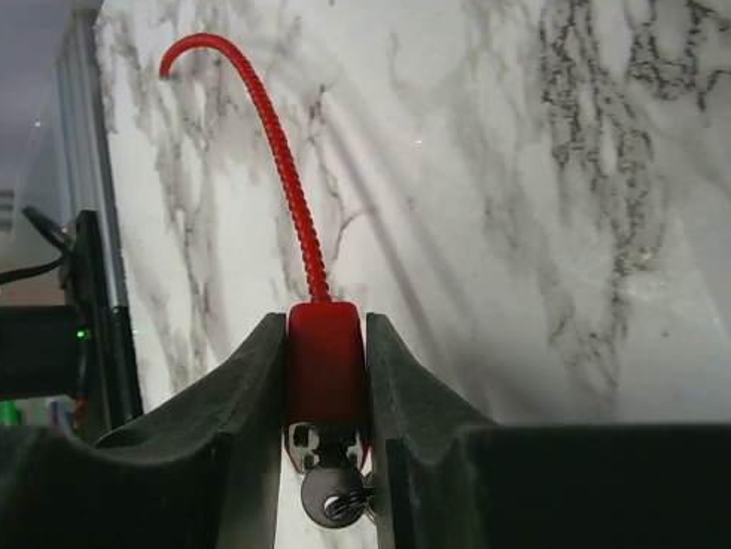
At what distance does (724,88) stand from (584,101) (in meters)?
0.03

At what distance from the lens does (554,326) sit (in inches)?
5.61

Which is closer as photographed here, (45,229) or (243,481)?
(243,481)

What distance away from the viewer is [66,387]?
0.39 metres

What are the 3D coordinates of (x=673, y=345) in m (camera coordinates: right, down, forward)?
(0.063, 0.015, 0.122)

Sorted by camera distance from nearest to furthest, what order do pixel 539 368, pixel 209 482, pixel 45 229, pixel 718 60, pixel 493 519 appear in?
pixel 493 519, pixel 209 482, pixel 718 60, pixel 539 368, pixel 45 229

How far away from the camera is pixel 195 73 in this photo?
0.30 meters

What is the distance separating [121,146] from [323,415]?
328mm

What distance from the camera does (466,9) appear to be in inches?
6.43

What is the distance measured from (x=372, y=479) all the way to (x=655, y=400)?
0.06 meters

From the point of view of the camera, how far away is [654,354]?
12.4 cm

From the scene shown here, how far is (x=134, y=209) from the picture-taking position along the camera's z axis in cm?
36.5

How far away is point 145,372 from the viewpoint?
13.55 inches

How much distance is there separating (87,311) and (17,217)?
1.100 feet

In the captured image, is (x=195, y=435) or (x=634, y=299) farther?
(x=634, y=299)

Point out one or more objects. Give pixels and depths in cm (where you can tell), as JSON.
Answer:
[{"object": "thin red ribbed cable", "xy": [285, 173]}, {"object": "small red block", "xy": [323, 372], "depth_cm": 13.0}]

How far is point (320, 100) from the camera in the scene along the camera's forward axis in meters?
0.21

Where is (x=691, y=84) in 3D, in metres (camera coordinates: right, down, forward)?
(0.067, -0.039, 0.119)
